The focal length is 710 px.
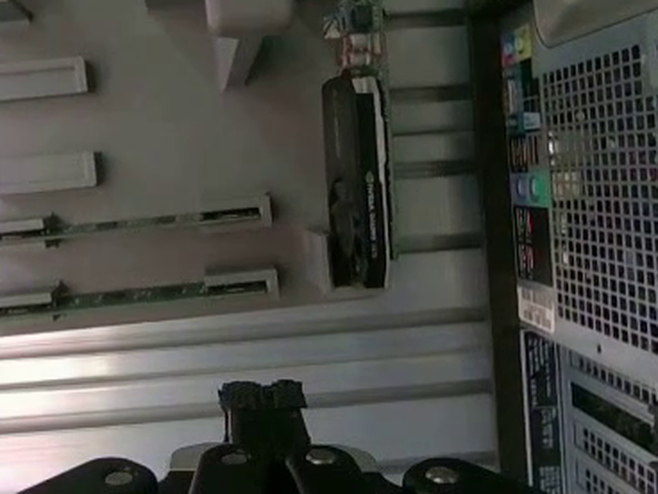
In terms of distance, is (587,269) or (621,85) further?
(587,269)

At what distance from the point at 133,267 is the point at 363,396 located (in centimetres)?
14.1

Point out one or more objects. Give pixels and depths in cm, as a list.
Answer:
- holder (63, 170): 33.5 cm
- dark upright card (358, 181): 29.7 cm
- computer case (626, 181): 27.6 cm

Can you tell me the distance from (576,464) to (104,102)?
301 millimetres

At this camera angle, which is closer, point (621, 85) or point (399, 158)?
point (621, 85)

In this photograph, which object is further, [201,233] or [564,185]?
[201,233]

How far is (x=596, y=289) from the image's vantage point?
30.7 centimetres

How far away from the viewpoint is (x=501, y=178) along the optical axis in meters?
0.373

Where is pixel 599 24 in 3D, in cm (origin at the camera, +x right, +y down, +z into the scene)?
(10.3, -8.5, 27.8)

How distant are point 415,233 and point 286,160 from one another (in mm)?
81

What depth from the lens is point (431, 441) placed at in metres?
0.397

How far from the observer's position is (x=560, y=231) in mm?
330

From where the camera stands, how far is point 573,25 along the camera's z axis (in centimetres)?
29.9

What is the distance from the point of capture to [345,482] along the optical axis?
0.352 feet

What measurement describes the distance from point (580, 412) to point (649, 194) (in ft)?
0.492

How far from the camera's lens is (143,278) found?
1.160 ft

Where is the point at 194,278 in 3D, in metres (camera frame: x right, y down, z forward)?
(-0.069, 0.016, 0.357)

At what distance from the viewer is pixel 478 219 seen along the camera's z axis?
391 millimetres
